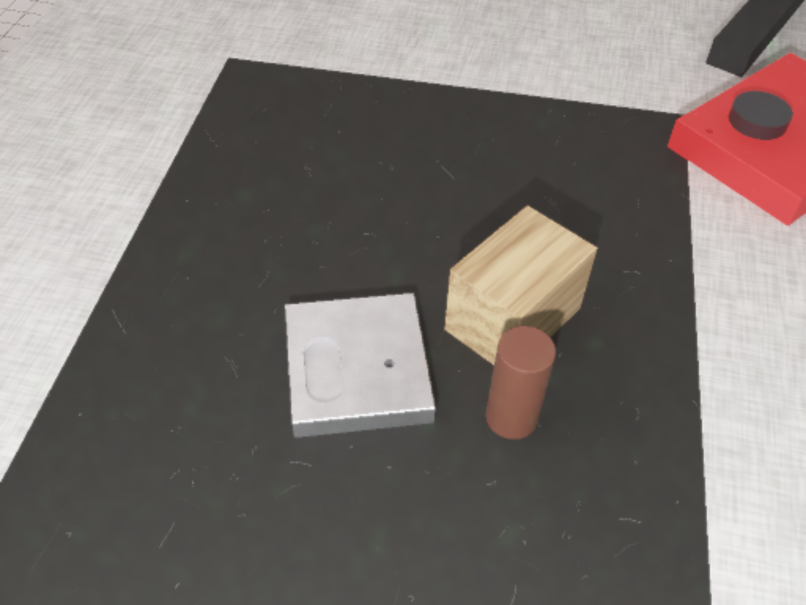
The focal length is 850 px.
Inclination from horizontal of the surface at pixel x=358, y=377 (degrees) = 0
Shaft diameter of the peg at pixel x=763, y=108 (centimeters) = 4.2
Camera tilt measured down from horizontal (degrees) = 50
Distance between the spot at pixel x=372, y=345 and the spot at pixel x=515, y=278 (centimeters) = 9.1
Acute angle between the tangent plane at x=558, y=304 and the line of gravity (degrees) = 0
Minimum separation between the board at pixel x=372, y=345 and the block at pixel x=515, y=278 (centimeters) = 1.7
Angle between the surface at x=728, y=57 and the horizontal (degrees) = 90
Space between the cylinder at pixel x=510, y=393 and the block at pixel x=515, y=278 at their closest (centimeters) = 1.3
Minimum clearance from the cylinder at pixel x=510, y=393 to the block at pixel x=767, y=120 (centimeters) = 24.1
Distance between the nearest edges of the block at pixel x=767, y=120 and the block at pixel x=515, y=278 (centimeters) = 16.7
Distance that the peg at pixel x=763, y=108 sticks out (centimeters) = 1.2
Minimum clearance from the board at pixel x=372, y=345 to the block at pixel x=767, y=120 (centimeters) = 25.0
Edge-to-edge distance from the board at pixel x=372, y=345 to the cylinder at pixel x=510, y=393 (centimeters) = 3.0
